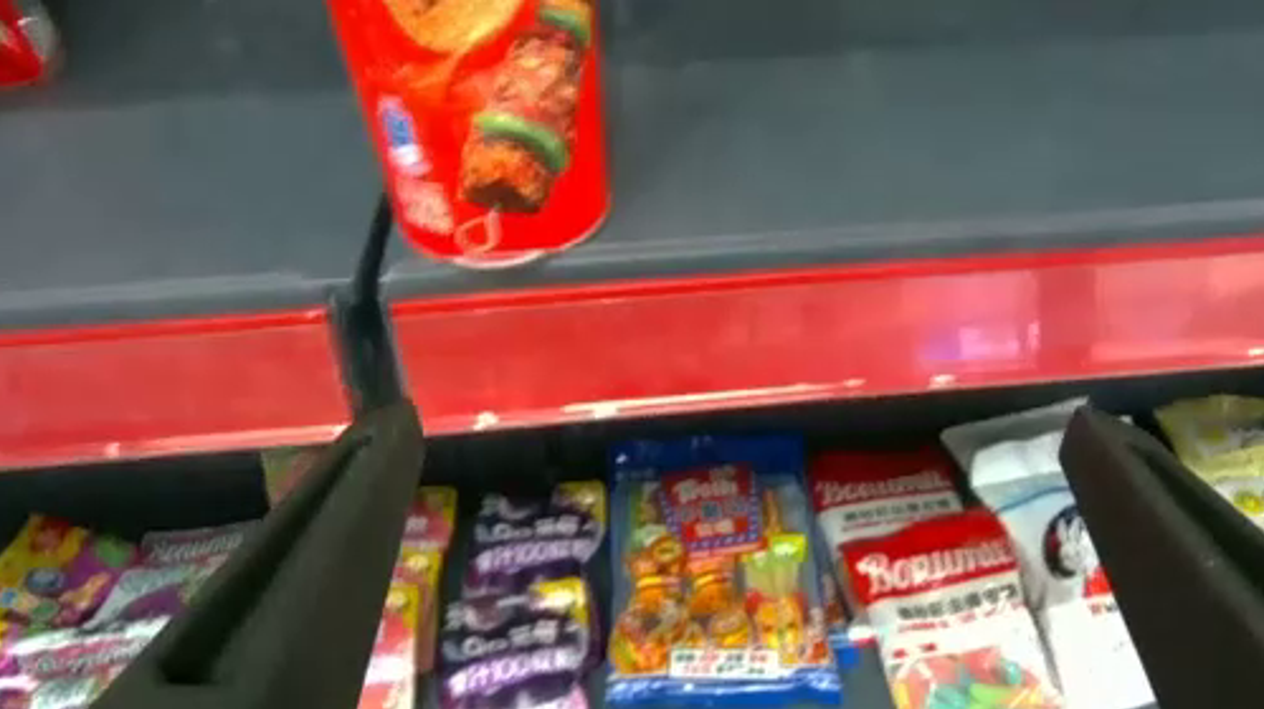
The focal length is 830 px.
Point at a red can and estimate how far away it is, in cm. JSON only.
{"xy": [474, 74], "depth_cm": 19.8}
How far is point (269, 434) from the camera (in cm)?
24.5
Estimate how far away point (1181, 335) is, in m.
0.25
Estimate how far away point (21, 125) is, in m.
0.31
